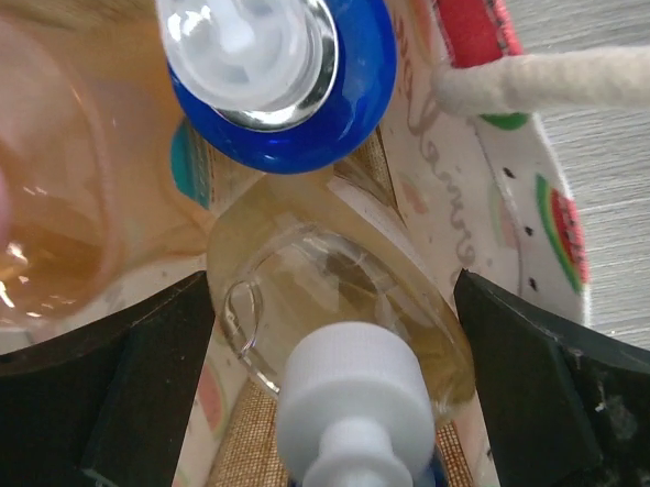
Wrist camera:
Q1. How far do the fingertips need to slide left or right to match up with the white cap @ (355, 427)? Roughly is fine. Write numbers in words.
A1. right five millimetres

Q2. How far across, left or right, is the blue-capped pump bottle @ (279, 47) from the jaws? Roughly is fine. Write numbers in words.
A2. left seven millimetres

